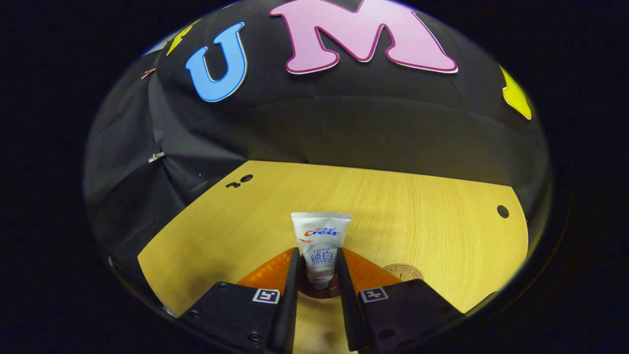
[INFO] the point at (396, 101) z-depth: 0.26 m
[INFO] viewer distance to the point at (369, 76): 0.24 m
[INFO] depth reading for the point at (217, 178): 0.77 m
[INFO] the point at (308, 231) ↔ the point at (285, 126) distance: 0.38 m
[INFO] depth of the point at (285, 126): 0.43 m
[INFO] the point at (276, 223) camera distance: 0.33 m
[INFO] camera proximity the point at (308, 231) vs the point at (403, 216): the point at (308, 231)
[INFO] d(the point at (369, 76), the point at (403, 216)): 0.33 m
